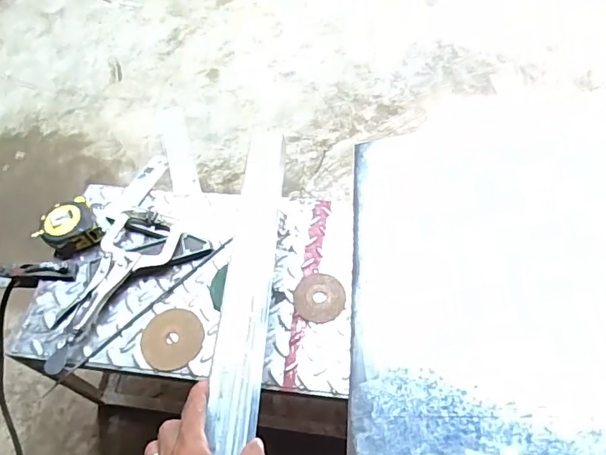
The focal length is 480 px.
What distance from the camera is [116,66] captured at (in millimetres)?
1400

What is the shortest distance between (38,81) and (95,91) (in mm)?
226

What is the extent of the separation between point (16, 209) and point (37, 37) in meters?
0.775

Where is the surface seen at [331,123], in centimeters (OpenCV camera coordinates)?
(7.6, -27.3, 126.3)

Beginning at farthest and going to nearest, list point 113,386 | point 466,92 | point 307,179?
point 466,92, point 307,179, point 113,386

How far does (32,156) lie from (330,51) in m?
0.883

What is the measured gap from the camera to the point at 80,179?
1200 millimetres

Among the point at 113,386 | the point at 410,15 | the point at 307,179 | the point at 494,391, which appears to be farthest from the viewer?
the point at 410,15

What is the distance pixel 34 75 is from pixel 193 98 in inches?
22.51

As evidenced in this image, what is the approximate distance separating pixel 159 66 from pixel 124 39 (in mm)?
214

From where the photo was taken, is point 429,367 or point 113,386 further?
point 113,386

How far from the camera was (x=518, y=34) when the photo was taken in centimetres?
138.2

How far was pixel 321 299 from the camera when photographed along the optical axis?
2.178ft

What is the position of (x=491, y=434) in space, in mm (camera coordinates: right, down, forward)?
(202, 221, 513)

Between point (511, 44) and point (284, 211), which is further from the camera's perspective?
point (511, 44)

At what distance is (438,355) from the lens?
0.584m

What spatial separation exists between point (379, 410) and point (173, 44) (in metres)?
1.296

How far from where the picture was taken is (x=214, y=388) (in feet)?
1.585

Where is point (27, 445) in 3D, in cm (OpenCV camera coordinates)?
(-50.0, 39.5, 86.9)

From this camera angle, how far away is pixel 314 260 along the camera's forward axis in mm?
696

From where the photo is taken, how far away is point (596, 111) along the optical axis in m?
1.230

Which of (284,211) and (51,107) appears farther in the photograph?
(51,107)

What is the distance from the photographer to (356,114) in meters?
1.276
